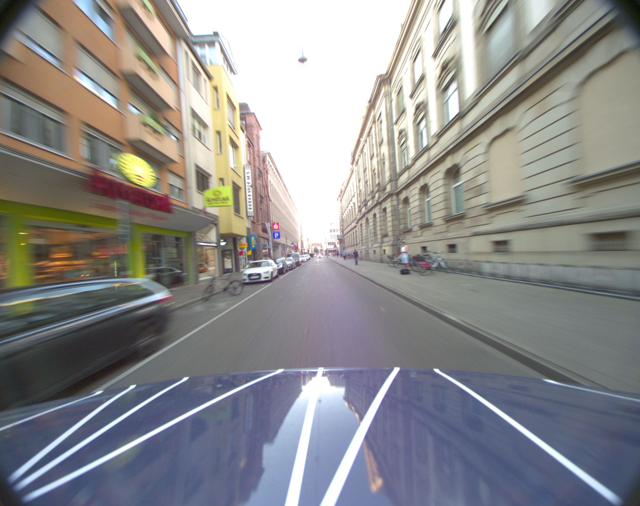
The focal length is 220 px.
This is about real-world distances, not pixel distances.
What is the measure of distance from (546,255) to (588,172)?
249 centimetres

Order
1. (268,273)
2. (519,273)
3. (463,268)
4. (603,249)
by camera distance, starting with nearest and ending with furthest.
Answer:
(603,249), (519,273), (463,268), (268,273)

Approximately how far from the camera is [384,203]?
900 inches

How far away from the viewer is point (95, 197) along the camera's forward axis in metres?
6.29

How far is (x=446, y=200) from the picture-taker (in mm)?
13174

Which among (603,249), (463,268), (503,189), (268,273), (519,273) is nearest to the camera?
(603,249)

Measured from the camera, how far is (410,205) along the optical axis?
64.0ft

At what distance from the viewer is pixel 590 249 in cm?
607

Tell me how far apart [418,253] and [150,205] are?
16.0 m

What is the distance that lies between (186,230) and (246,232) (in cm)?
842

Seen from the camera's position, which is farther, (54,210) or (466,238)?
(466,238)

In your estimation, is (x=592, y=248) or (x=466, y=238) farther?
(x=466, y=238)

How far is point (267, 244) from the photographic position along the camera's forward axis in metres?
29.7

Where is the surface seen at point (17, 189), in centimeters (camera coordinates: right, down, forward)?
(-707, -154, 524)

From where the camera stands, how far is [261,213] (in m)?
31.2

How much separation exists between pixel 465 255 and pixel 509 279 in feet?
9.77

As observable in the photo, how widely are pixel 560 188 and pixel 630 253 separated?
2.48m

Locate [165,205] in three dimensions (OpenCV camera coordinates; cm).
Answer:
(-625, -199, 903)

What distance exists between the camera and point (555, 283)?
22.6 feet

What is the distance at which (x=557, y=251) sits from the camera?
6.85 metres

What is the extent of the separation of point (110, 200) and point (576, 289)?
13.7m

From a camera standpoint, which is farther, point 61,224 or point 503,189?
point 503,189

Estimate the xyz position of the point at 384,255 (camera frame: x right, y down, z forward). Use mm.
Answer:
(6603, -48, 23518)
